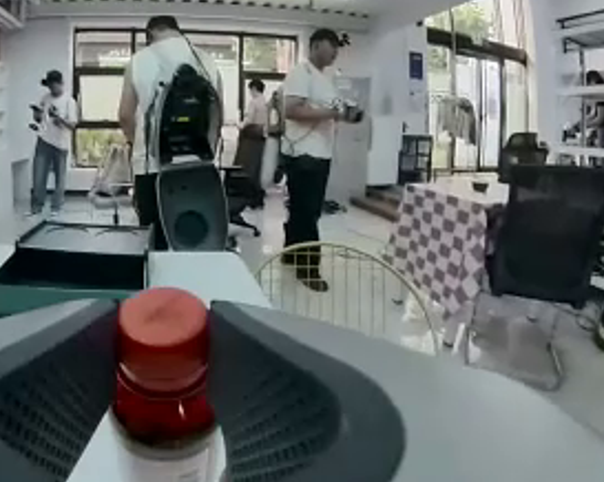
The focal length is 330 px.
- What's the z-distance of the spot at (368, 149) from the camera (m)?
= 5.1
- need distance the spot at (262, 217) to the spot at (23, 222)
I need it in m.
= 2.8
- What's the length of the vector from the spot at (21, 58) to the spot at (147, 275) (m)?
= 5.0
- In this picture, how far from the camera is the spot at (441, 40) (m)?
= 5.2
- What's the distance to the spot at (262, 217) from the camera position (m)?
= 4.2
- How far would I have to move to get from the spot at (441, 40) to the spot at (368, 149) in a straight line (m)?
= 2.4
